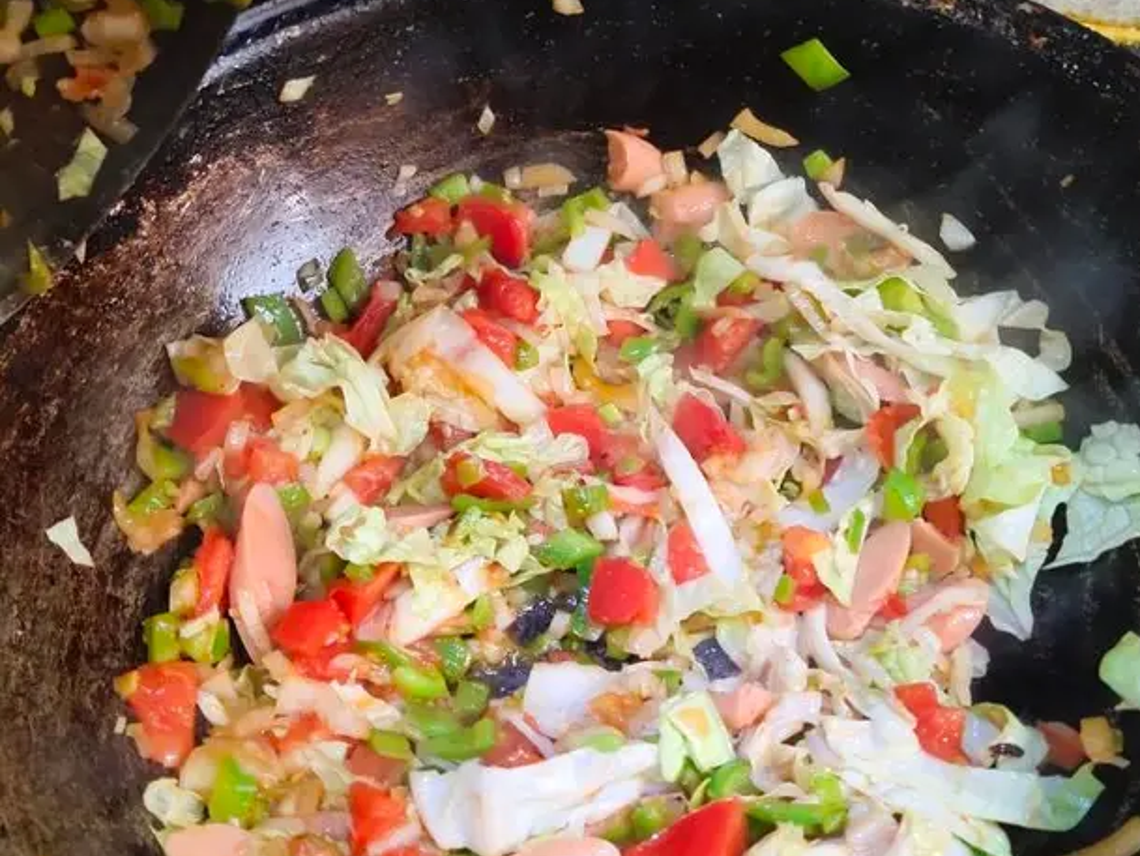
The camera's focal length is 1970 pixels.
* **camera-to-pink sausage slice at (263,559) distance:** 44.8 centimetres
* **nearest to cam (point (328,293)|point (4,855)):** Point (4,855)
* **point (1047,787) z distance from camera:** 41.0 centimetres
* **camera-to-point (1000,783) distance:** 41.3 centimetres
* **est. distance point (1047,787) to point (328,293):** 21.1 centimetres
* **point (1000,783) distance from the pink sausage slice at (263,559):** 17.0 centimetres
